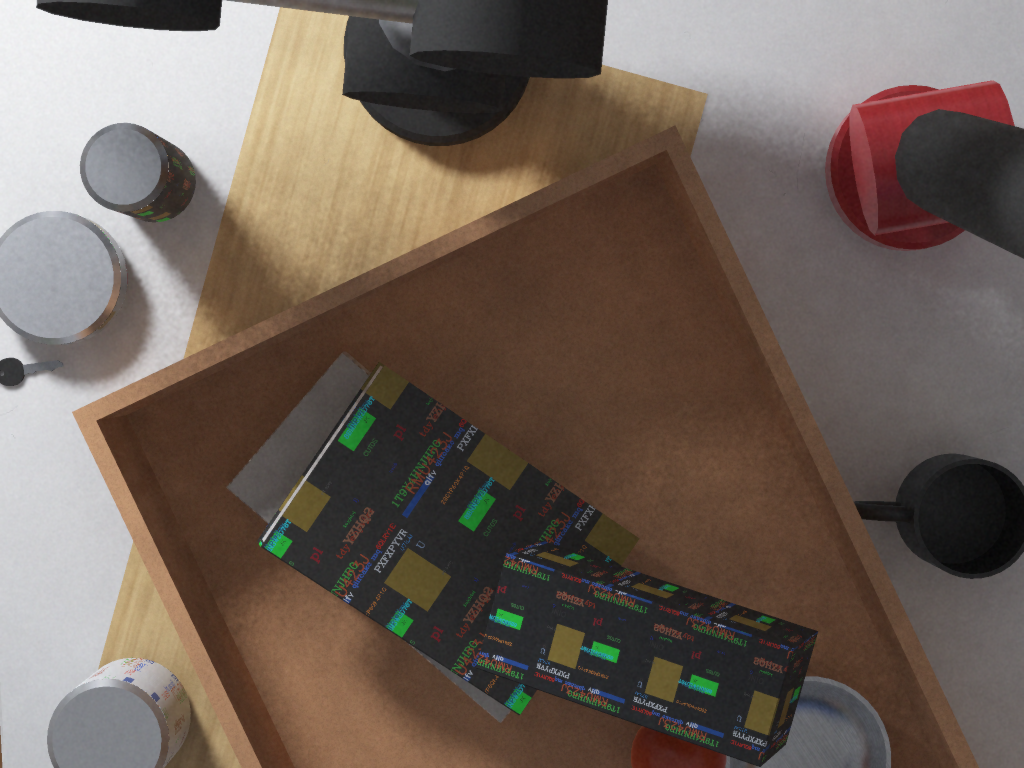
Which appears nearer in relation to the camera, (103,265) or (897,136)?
(897,136)

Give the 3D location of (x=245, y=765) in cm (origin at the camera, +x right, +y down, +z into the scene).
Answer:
(-16.0, 22.9, 148.8)

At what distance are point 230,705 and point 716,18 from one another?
0.54 meters

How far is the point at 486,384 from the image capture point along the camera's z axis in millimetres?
1602

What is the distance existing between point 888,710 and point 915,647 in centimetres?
12.9

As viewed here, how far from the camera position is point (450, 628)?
1.53 m

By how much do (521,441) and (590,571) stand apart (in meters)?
0.15

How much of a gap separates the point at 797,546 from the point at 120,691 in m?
0.44

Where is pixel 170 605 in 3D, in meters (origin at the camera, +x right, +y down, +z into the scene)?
(-0.205, 0.133, 1.487)

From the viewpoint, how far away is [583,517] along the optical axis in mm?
1541

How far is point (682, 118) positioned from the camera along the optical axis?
1.60 m

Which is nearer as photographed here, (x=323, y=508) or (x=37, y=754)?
(x=323, y=508)

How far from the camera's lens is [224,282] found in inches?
63.14

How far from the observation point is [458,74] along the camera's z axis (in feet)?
4.53

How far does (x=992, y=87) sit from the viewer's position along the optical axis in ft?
4.83

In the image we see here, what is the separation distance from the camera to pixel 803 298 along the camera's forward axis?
1.60 metres
